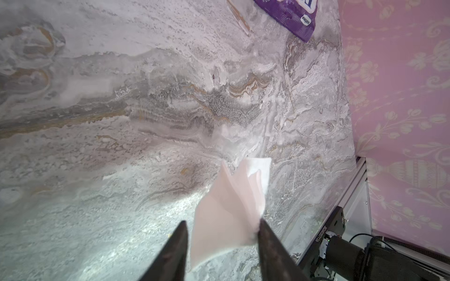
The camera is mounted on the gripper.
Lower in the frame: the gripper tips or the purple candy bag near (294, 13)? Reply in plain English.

In the frame, the gripper tips appear lower than the purple candy bag near (294, 13).

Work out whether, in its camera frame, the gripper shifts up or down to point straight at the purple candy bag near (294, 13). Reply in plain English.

In my own camera frame, to point at the purple candy bag I have to go up.

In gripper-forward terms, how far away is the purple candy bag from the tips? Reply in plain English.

Moving straight along its axis, the tool tip reaches the level of the purple candy bag after 0.236 m.

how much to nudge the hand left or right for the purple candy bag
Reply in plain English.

The left-right offset of the purple candy bag with respect to the end effector is 0.110 m right.

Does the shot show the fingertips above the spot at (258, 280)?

Yes.

